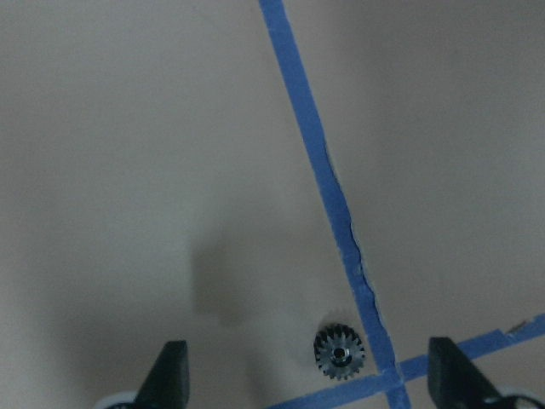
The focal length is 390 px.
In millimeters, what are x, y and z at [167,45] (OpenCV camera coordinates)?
(-47, -70, 171)

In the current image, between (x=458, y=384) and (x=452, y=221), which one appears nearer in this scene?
(x=458, y=384)

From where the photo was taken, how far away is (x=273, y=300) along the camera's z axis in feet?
0.591

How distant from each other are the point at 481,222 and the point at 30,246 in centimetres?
20.4

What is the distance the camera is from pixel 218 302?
0.590ft

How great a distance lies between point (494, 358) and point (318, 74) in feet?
0.503

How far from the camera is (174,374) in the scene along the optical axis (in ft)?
0.419

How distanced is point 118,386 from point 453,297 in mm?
160

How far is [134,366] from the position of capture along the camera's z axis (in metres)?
0.182

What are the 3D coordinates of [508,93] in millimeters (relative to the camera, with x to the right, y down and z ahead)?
(104, -50, 174)

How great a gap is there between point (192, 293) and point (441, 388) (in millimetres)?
107

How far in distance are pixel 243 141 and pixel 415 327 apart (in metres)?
0.116

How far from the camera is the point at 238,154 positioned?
0.574 feet

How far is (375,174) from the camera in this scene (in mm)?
176

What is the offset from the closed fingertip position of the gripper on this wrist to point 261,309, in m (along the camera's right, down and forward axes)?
(-0.019, -0.010, 0.020)

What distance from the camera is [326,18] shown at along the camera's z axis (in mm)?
171

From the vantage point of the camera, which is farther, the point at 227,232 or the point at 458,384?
the point at 227,232

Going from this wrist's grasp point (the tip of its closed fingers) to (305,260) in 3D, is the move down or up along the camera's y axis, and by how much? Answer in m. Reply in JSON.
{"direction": "up", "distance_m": 0.033}

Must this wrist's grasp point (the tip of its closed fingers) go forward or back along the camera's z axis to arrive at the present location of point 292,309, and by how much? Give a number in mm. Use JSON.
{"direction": "forward", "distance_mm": 20}

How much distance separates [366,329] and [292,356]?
0.119 ft

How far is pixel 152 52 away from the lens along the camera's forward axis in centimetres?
17.1

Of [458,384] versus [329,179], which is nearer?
[458,384]

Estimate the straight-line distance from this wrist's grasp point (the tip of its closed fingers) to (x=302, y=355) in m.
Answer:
0.025

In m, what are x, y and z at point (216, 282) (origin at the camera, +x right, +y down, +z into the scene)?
(-0.026, 0.035, 0.179)

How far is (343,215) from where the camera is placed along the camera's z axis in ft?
0.582
